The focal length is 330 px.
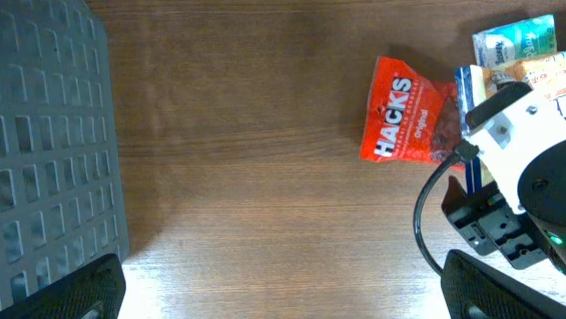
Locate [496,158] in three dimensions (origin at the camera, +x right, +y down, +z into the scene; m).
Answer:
(0.144, 0.000, 0.217)

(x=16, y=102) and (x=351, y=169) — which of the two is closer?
(x=16, y=102)

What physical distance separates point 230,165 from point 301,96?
0.12 meters

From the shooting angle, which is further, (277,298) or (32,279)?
(277,298)

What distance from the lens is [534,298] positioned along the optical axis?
0.07 meters

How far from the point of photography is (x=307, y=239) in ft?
1.34

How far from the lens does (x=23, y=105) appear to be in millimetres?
237

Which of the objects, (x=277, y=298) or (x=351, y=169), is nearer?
(x=351, y=169)

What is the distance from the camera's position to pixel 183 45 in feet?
1.27

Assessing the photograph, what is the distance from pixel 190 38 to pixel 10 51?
0.626 ft

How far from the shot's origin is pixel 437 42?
0.37 metres

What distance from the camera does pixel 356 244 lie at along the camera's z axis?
0.41 m

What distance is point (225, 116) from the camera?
1.294ft

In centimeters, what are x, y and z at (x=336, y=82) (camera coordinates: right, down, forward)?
(6.3, -9.1, 38.3)

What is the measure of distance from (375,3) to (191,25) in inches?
8.52

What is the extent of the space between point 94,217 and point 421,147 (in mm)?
351

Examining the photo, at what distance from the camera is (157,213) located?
41.3 centimetres

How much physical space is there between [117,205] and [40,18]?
21.2cm

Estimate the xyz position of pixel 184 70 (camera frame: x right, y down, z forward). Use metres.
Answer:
(-0.118, -0.107, 0.391)

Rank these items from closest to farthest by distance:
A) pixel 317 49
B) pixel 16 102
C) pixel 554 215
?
pixel 554 215 < pixel 16 102 < pixel 317 49

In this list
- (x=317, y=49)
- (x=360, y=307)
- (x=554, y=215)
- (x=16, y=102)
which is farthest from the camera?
(x=360, y=307)

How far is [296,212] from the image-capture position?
1.326 feet

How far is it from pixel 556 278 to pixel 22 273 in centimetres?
55.2
